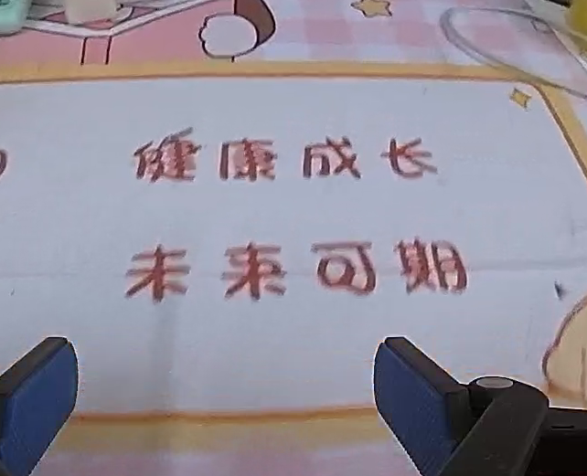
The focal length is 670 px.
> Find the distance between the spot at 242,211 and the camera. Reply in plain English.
Measured from the camera, the spot at 242,211 is 28.5 centimeters away.
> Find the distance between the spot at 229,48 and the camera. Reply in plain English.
Measured from the camera, the spot at 229,48 is 36.1 centimeters away.
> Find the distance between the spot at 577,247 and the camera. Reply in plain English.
Measured from the camera, the spot at 577,247 is 28.7 centimeters away.
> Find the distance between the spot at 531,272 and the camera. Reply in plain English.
Measured from the camera, the spot at 531,272 is 27.6 centimeters away.
